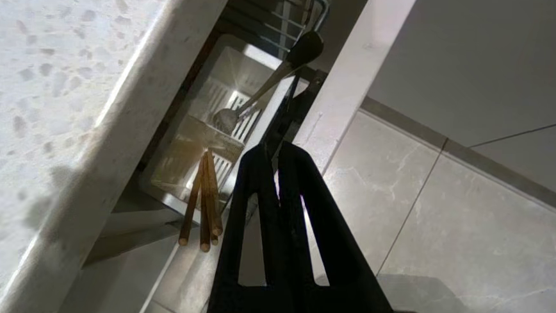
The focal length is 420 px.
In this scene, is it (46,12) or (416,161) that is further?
(416,161)

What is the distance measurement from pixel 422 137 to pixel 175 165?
71.4 cm

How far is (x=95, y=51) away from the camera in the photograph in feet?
0.41

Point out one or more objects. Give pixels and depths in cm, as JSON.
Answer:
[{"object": "partly pulled-out dish rack", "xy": [218, 115], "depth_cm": 40.3}]

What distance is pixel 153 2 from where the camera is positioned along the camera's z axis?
0.13 m

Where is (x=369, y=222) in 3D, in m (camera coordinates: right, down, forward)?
(0.204, 0.151, 0.953)

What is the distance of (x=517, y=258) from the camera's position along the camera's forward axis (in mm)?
931

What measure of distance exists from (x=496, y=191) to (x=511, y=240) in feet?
0.36

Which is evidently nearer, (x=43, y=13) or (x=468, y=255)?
(x=43, y=13)

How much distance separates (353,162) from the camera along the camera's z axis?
38.05 inches

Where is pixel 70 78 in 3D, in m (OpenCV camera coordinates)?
(-0.064, -0.024, 0.124)

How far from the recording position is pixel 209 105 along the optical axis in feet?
1.30

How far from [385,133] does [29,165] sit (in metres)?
0.91

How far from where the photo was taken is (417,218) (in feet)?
3.11

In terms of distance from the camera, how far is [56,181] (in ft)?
0.39

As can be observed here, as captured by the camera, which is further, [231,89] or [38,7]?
[231,89]

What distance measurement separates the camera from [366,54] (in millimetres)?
190

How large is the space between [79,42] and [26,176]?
0.04 meters
